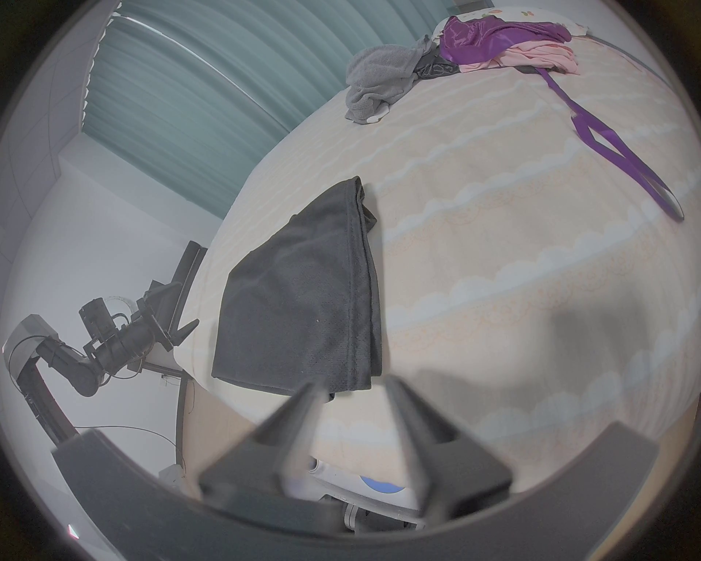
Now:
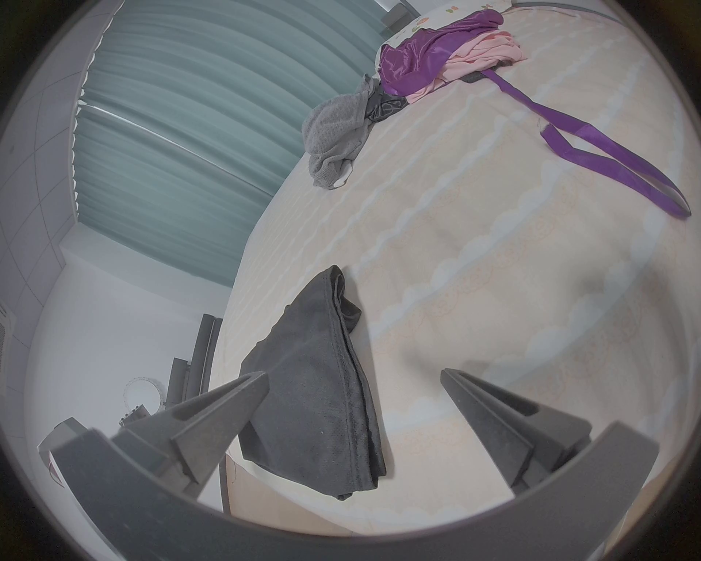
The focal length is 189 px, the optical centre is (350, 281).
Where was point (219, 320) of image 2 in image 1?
[204, 249]
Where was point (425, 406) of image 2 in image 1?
[434, 302]
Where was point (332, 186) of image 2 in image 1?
[365, 121]
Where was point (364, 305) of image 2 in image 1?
[382, 215]
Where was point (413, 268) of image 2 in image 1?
[439, 186]
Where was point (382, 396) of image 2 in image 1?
[387, 293]
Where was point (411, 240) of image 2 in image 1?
[441, 167]
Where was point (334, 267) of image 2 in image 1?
[358, 178]
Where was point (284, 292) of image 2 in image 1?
[291, 208]
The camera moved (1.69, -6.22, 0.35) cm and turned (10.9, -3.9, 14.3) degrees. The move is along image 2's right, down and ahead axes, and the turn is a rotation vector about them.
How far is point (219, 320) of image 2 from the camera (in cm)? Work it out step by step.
Same point in image 1: (204, 249)
Lens distortion: too large to triangulate
Estimated depth ≈ 213.4 cm
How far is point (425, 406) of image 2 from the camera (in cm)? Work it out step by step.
Same point in image 1: (434, 302)
Lens distortion: too large to triangulate
Estimated depth ≈ 10.5 cm
